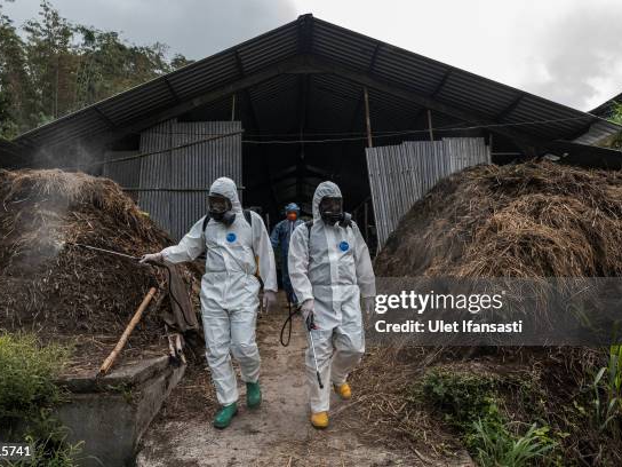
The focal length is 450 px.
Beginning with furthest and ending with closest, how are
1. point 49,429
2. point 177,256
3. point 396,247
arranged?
point 396,247
point 177,256
point 49,429

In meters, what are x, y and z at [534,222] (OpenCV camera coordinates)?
(2.42, -0.12, 4.92)

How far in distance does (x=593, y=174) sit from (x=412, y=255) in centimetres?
265

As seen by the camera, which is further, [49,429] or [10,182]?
[10,182]

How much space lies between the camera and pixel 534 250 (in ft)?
14.7

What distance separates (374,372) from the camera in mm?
4481

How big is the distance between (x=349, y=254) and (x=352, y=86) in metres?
6.55

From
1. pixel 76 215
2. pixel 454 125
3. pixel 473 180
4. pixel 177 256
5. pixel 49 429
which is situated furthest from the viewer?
pixel 454 125

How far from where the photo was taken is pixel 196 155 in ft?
28.4

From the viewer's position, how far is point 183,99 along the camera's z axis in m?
8.67

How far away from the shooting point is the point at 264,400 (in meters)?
4.09

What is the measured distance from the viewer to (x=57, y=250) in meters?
4.50

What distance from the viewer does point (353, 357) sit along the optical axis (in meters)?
3.63

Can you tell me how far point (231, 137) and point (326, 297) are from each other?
5959mm

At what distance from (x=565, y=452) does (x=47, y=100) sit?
22471 mm

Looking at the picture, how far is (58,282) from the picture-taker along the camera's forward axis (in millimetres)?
4310

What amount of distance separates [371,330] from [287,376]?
1112mm

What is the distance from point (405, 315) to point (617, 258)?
2.35m

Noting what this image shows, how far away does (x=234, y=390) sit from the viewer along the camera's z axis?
3.58 meters

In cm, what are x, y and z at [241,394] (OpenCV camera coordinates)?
(-66, 153, 423)

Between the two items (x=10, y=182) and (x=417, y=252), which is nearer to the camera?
(x=10, y=182)

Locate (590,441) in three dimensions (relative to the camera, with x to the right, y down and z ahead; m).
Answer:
(2.20, 1.63, 3.58)

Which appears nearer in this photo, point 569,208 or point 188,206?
point 569,208
